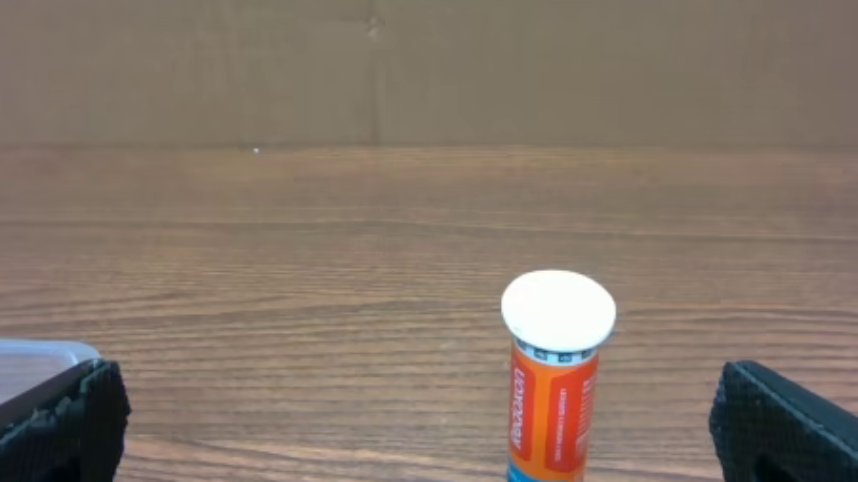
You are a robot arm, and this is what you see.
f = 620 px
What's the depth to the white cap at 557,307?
194 millimeters

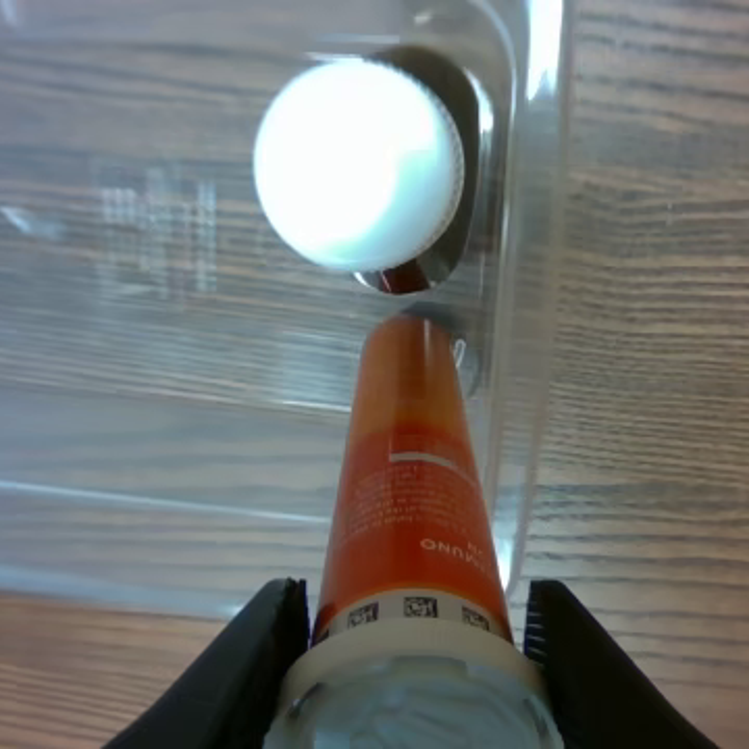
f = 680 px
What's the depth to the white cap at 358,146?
96 millimeters

